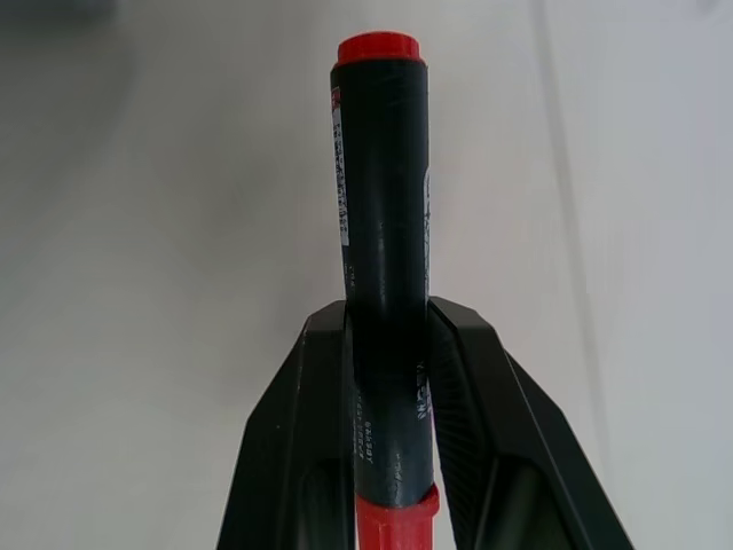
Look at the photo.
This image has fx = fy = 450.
For the point at <433, 511> versus the point at <469, 440>, closer to the camera is the point at <469, 440>.
Looking through the camera, the dark red-capped marker seen at <384, 228> is about 3 inches away.
Between the point at <329, 323> and the point at <255, 457>, the lens is nearest to the point at <255, 457>.
From where the picture was taken, the point at <362, 71> is about 3 inches away.
By my estimate, the point at <464, 339> is 3 inches from the camera.
The Euclidean distance from the point at <255, 457> to the point at <329, 323> measures 1 inch.
